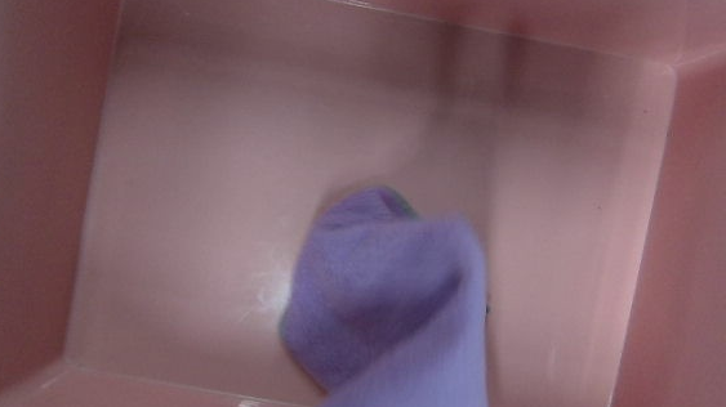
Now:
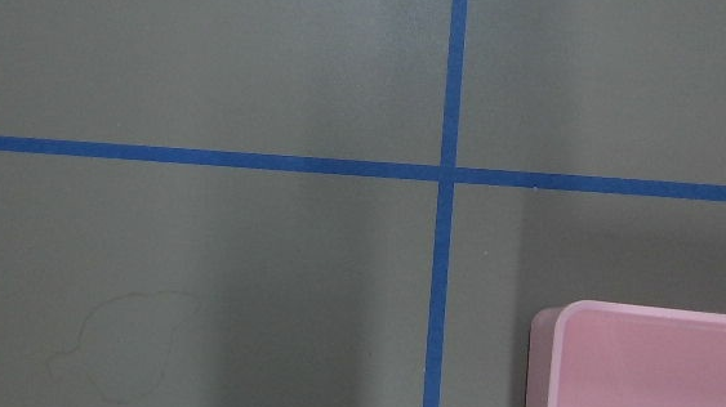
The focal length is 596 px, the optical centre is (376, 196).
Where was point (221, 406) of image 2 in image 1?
out of view
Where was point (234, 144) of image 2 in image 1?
out of view
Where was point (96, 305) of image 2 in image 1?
out of view
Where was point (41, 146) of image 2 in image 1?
out of view
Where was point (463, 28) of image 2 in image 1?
out of view
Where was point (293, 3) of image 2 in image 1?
out of view
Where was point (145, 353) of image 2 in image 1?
out of view
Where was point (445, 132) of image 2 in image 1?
out of view
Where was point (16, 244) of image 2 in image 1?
out of view
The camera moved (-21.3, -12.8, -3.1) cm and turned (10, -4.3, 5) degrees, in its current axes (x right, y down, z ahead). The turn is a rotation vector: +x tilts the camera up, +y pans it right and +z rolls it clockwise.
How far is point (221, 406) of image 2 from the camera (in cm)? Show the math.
Match in image 1: out of view, so can't triangulate
Depth: about 37.7 cm
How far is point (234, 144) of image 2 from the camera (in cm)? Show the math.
Match in image 1: out of view, so can't triangulate
Depth: about 39.8 cm
